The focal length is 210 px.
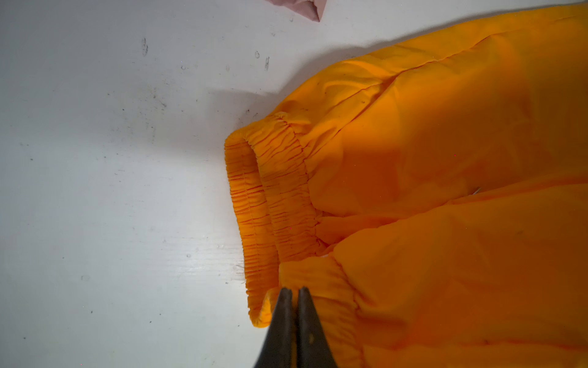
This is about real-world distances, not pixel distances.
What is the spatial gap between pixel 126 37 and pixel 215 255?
0.19 meters

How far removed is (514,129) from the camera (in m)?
0.24

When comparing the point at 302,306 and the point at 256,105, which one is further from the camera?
the point at 256,105

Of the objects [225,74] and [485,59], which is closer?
[225,74]

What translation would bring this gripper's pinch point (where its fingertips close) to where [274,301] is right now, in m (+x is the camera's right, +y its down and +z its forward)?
(-0.008, 0.009, 0.013)

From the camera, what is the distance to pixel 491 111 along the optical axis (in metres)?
0.23

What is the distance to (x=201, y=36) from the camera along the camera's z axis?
0.18m

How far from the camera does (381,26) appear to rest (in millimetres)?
212

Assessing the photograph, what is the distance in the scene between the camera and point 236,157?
0.547 ft

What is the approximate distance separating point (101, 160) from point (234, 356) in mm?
213

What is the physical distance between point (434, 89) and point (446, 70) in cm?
2.3

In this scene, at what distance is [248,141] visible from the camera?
0.15m

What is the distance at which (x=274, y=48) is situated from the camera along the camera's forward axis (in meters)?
0.19

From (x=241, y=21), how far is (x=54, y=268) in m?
0.25

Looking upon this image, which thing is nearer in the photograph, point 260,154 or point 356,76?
point 260,154

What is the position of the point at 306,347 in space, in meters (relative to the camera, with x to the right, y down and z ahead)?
(0.004, 0.048, 0.063)

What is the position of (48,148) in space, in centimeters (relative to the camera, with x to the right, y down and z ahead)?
(-18.9, -2.2, 16.0)

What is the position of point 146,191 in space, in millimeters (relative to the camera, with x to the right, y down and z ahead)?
(-127, 10, 178)

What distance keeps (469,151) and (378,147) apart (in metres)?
0.11

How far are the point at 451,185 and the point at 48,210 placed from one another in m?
0.36

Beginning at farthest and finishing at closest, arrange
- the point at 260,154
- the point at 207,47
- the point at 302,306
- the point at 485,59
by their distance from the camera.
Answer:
the point at 485,59 → the point at 207,47 → the point at 260,154 → the point at 302,306

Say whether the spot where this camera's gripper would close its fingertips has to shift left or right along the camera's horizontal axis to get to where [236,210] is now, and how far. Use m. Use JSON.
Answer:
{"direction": "left", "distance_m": 0.046}

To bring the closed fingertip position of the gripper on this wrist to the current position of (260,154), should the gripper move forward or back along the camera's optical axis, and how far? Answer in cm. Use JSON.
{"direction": "forward", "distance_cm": 6.0}

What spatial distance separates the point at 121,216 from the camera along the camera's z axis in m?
0.18

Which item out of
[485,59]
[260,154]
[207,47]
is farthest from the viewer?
[485,59]

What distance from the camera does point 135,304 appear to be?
0.19 meters

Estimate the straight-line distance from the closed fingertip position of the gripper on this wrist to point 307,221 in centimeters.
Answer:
7.6
